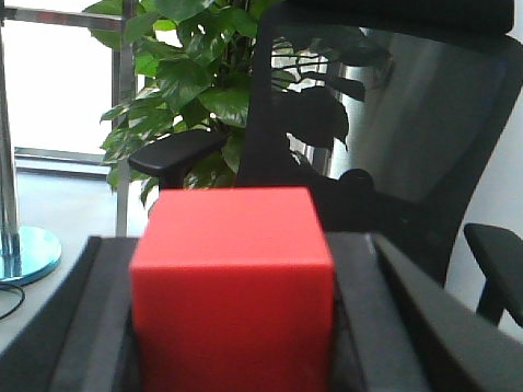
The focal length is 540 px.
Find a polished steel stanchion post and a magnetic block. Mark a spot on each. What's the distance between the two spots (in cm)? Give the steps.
Polished steel stanchion post: pixel (14, 253), depth ≈ 170.9 cm
Magnetic block: pixel (233, 269), depth ≈ 7.8 cm
Offset across the image ≈ 78.7 cm
Depth offset = 170.9 - 7.8 = 163.1 cm
Distance = sqrt(offset across the image^2 + depth offset^2) = sqrt(78.7^2 + 163.1^2) = 181.1 cm
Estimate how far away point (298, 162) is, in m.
1.086
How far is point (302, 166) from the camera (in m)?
1.084
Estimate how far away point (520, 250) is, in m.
0.730
